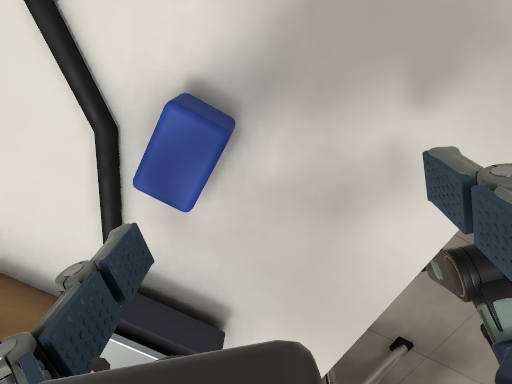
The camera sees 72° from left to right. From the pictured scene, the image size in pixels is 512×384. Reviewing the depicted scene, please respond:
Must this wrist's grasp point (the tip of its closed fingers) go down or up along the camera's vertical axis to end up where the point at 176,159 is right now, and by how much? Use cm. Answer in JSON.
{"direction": "up", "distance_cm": 2.8}

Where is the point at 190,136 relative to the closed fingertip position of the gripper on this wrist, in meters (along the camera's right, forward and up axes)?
(-0.046, 0.025, 0.040)

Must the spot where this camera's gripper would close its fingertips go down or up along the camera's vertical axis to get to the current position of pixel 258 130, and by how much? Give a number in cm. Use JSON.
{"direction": "up", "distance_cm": 5.0}

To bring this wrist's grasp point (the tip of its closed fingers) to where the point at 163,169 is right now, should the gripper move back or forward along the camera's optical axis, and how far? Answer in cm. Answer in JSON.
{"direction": "forward", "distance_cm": 3.4}

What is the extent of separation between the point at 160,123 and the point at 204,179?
0.131 feet

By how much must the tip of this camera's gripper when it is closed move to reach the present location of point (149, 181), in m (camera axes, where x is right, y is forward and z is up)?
(-0.073, 0.038, 0.015)

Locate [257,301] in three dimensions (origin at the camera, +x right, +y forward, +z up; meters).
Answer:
(0.001, 0.292, -0.090)

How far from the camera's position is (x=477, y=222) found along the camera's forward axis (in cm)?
12.1

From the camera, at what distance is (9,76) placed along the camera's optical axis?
0.751 feet

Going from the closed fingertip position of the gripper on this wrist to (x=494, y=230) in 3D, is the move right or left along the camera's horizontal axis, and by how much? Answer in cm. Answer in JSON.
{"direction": "right", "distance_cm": 6.4}

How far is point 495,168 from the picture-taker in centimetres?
12.2

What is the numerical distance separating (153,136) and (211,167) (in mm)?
37

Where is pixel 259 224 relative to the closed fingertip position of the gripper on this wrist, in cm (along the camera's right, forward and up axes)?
(-0.7, 9.1, -1.5)

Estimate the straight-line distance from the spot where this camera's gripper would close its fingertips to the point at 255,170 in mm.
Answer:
78

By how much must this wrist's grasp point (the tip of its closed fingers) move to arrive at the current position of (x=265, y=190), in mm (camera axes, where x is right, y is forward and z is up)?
(-3, 80, 10)

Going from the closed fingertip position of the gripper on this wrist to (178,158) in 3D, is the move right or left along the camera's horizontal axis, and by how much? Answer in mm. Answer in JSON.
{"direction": "left", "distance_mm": 54}

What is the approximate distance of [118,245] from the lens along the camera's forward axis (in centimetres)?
15.9

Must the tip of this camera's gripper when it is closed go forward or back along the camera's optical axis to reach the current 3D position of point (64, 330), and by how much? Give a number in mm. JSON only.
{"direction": "back", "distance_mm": 54}

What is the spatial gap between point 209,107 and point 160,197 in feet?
0.206

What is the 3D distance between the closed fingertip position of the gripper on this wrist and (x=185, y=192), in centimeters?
6.6
